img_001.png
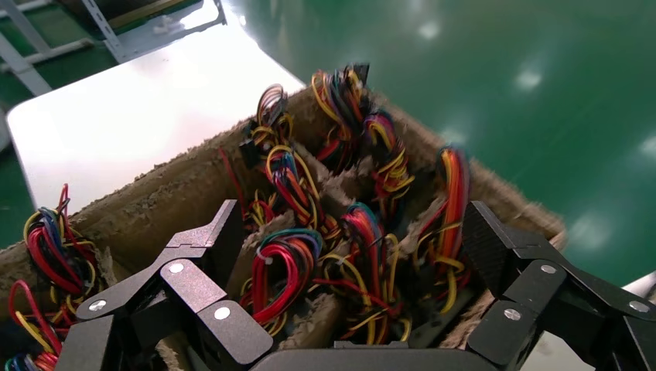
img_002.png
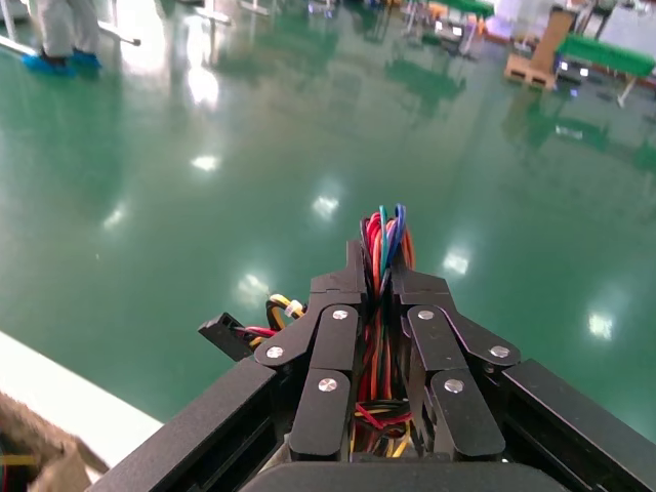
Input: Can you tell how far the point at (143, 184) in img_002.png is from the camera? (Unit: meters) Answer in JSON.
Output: {"answer_m": 2.230}
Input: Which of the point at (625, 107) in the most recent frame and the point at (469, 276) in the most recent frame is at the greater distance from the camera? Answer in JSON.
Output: {"answer": "point at (625, 107) in the most recent frame"}
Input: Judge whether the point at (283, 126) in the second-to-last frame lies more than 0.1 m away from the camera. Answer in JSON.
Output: {"answer": true}
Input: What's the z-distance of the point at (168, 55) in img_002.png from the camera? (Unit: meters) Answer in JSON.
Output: {"answer_m": 3.560}
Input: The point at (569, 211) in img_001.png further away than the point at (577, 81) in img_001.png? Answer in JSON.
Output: {"answer": false}
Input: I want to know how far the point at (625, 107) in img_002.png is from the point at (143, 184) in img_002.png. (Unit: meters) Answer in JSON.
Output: {"answer_m": 5.083}
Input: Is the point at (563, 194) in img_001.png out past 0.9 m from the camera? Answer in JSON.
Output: {"answer": true}
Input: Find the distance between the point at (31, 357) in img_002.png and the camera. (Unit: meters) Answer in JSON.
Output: {"answer_m": 0.706}
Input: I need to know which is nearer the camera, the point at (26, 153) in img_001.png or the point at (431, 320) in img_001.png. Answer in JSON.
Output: {"answer": "point at (431, 320) in img_001.png"}
